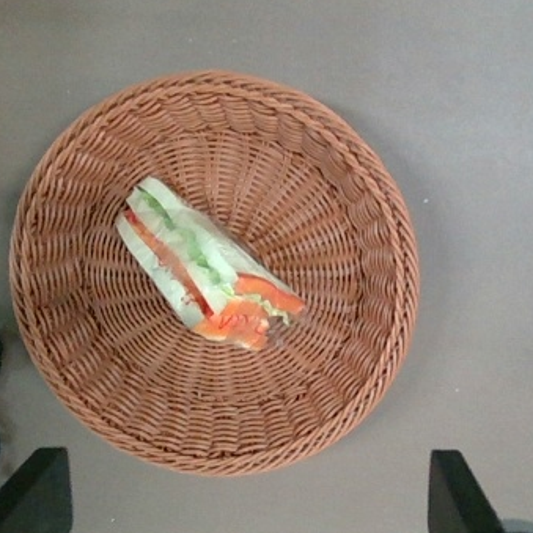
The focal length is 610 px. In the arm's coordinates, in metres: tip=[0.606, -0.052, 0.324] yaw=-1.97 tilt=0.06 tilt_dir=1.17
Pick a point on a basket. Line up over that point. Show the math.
Basket: at (249, 148)
Where the gripper would land: (305, 263)
Offset right in the picture ≈ -0.041 m
Offset up in the picture ≈ 0.088 m
Picture right, in the arm's axes = (cos(yaw), sin(yaw)) = (cos(-1.97), sin(-1.97)) = (-0.389, -0.921)
Picture up, in the arm's axes = (-sin(yaw), cos(yaw)) = (0.921, -0.389)
Move = offset right × picture right + offset up × picture up = -0.041 × (-0.389, -0.921) + 0.088 × (0.921, -0.389) = (0.097, 0.004) m
Target = tip + move = (0.606, -0.052) + (0.097, 0.004) = (0.703, -0.048) m
Length of the move = √(0.097² + 0.004²) = 0.097 m
Lined up before moving (within 0.02 m)? 0.097 ≥ 0.02, so no
